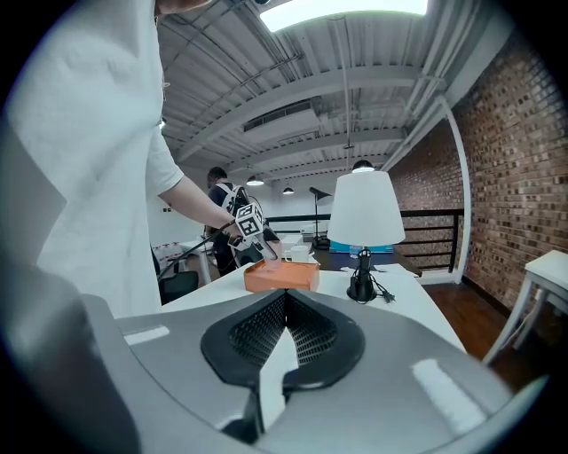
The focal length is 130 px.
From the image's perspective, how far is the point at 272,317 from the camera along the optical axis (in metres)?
0.085

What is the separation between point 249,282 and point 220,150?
13.167 feet

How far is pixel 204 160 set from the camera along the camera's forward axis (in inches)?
139.74

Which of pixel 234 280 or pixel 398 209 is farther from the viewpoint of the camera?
pixel 234 280

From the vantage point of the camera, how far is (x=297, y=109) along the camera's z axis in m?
1.800

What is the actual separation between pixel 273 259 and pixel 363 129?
150.99 inches

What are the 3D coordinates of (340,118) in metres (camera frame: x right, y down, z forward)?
(1.035, -2.024, 2.049)

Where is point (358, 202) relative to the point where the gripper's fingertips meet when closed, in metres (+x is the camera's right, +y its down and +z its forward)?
(0.175, -0.104, 0.177)

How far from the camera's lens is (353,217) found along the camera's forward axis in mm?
290

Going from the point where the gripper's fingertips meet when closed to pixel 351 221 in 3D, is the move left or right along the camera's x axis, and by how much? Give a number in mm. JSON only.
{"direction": "right", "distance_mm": 160}

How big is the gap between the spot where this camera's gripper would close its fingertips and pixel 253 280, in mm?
378

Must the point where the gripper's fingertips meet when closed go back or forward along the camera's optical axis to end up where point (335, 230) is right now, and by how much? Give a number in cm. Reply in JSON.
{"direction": "forward", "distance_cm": 23.1}

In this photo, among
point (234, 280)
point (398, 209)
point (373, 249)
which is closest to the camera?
point (398, 209)

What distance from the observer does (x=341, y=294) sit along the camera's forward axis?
0.392 meters

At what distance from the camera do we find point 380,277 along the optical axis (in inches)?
17.74

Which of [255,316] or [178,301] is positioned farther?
[178,301]

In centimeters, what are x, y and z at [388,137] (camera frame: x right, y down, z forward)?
(247.5, -210.3, 243.0)

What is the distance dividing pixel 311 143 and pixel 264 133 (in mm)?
1489

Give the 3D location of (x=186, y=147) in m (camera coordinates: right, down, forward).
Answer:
(-2.408, -1.881, 2.560)

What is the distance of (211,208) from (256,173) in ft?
16.972

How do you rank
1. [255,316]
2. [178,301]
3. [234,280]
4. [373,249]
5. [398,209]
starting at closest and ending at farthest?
1. [255,316]
2. [398,209]
3. [178,301]
4. [234,280]
5. [373,249]

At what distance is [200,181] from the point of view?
11.388 feet

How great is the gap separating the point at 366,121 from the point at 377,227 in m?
3.504

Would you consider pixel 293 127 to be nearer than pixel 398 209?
No

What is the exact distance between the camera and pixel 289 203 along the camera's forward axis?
528.5 cm

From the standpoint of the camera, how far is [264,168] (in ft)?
15.802

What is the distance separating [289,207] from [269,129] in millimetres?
3315
